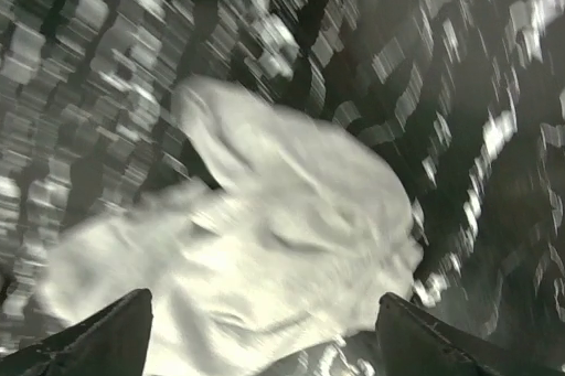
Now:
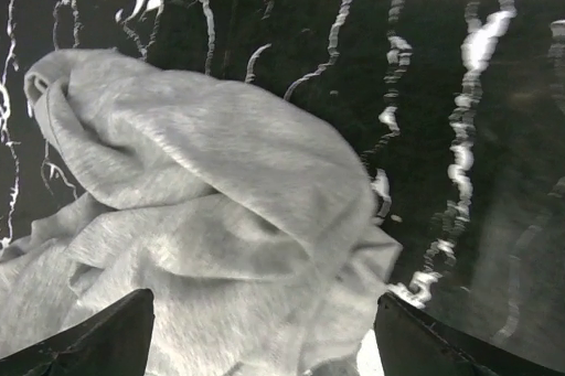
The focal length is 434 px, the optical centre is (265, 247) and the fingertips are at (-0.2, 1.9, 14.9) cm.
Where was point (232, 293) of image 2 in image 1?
[316, 258]
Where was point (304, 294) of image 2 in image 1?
[361, 270]
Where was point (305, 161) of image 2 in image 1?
[373, 186]
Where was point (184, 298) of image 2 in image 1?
[284, 256]
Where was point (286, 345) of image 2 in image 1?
[343, 305]
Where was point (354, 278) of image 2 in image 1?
[392, 267]
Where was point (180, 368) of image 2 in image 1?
[262, 310]
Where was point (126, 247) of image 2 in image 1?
[241, 218]
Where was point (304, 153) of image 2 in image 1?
[373, 181]
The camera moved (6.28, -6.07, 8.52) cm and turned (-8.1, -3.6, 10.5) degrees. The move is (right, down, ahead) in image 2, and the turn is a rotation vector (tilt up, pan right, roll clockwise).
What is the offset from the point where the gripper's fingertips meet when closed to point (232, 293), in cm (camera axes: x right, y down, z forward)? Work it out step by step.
In image 1: (316, 258)
Lens distortion: small
Corrected for the turn = (316, 258) rotated by (8.1, 3.6, -10.5) degrees = (340, 184)
Disparity in y = 184 − 293 = -109 px
Pixels from centre = 184 − 247 = -63 px
Depth = (focal length × move down − pixels from centre × move ahead) / disparity = (434 × (-6.07) − (-63) × 8.52) / (-109) = (-2634.38 − (-536.76)) / (-109) = -2097.62 / (-109) = 19.2 cm
Right of the camera = (x − centre x) × depth / focal length = (232 − 265) × 19.2 / 434 = -1.5 cm
Down from the camera = (y − centre y) × depth / focal length = (293 − 247) × 19.2 / 434 = 2.0 cm
From the fingertips = (right, down, depth) − fingertips = (-1.5, 2.0, 19.2) − (-0.2, 1.9, 14.9) = (-1.3, 0.1, 4.3) cm
Between the fingers? no
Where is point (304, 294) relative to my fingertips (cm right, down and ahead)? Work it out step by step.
In image 1: (361, 270)
Lens distortion: small
Corrected for the turn = (361, 270) rotated by (8.1, 3.6, -10.5) degrees = (388, 188)
Disparity in y = 188 − 294 = -106 px
Pixels from centre = 188 − 247 = -59 px
Depth = (focal length × move down − pixels from centre × move ahead) / disparity = (434 × (-6.07) − (-59) × 8.52) / (-106) = (-2634.38 − (-502.68)) / (-106) = -2131.7 / (-106) = 20.1 cm
Right of the camera = (x − centre x) × depth / focal length = (304 − 265) × 20.1 / 434 = 1.8 cm
Down from the camera = (y − centre y) × depth / focal length = (294 − 247) × 20.1 / 434 = 2.2 cm
From the fingertips = (right, down, depth) − fingertips = (1.8, 2.2, 20.1) − (-0.2, 1.9, 14.9) = (2.0, 0.3, 5.2) cm
Between the fingers? no
